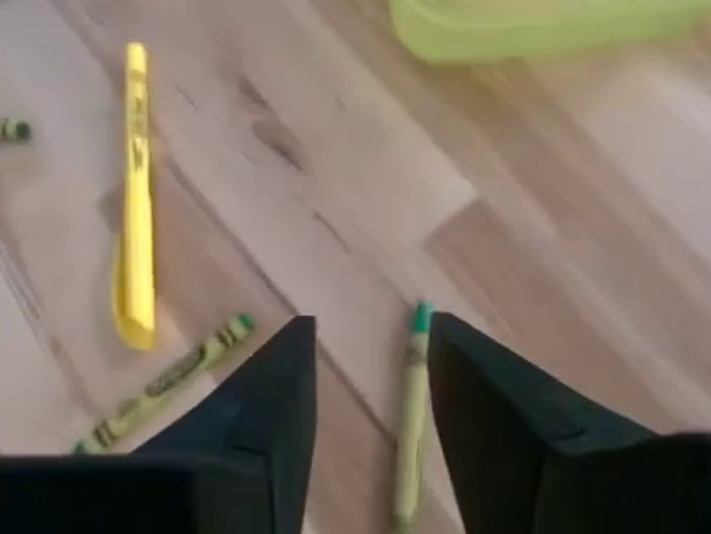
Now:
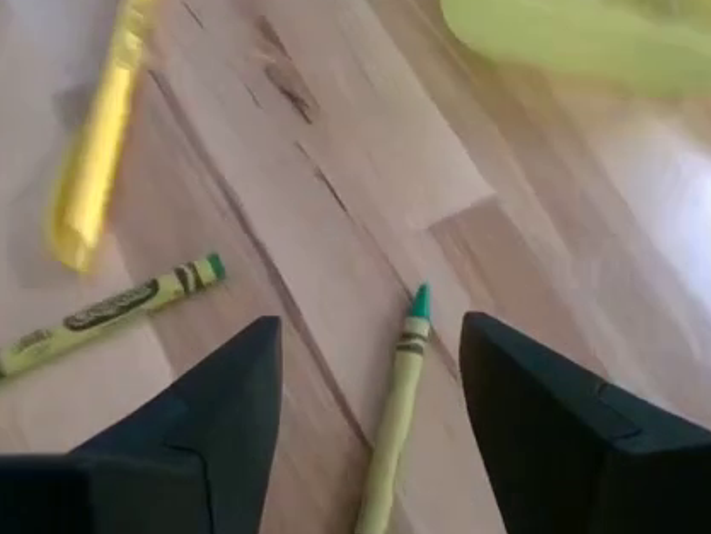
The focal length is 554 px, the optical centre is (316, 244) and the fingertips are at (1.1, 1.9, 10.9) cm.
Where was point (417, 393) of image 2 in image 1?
[429, 395]
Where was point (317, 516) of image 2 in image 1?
[364, 501]
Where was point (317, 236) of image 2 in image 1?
[325, 274]
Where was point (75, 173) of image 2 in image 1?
[125, 273]
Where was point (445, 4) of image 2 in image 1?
[403, 35]
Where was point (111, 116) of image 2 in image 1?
[139, 217]
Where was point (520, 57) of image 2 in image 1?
[489, 58]
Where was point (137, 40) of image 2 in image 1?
[143, 141]
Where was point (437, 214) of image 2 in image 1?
[427, 227]
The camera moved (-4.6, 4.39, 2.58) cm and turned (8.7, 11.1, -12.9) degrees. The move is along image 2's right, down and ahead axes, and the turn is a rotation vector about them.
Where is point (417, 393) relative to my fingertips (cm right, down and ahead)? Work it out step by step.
In image 1: (429, 395)
Lens distortion: small
Without the rotation = (429, 395) rotated by (-8.7, -11.1, 12.9) degrees = (277, 497)
Parallax in x = 277 − 417 = -140 px
Pixels from centre = 277 − 316 = -39 px
Depth = (focal length × move right − pixels from centre × move ahead) / parallax = (554 × (-4.6) − (-39) × 2.58) / (-140) = (-2548.4 − (-100.62)) / (-140) = -2447.78 / (-140) = 17.5 cm
Right of the camera = (x − centre x) × depth / focal length = (417 − 316) × 17.5 / 554 = 3.2 cm
Down from the camera = (y − centre y) × depth / focal length = (393 − 244) × 17.5 / 554 = 4.7 cm
From the fingertips = (right, down, depth) − fingertips = (3.2, 4.7, 17.5) − (1.1, 1.9, 10.9) = (2.1, 2.8, 6.6) cm
Between the fingers? no
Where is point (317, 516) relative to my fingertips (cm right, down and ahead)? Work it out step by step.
In image 1: (364, 501)
Lens distortion: small
Without the rotation = (364, 501) rotated by (-8.7, -11.1, 12.9) degrees = (181, 608)
Parallax in x = 181 − 317 = -136 px
Pixels from centre = 181 − 316 = -135 px
Depth = (focal length × move right − pixels from centre × move ahead) / parallax = (554 × (-4.6) − (-135) × 2.58) / (-136) = (-2548.4 − (-348.3)) / (-136) = -2200.1 / (-136) = 16.2 cm
Right of the camera = (x − centre x) × depth / focal length = (317 − 316) × 16.2 / 554 = 0.0 cm
Down from the camera = (y − centre y) × depth / focal length = (516 − 244) × 16.2 / 554 = 8.0 cm
From the fingertips = (right, down, depth) − fingertips = (0.0, 8.0, 16.2) − (1.1, 1.9, 10.9) = (-1.1, 6.1, 5.3) cm
Between the fingers? no
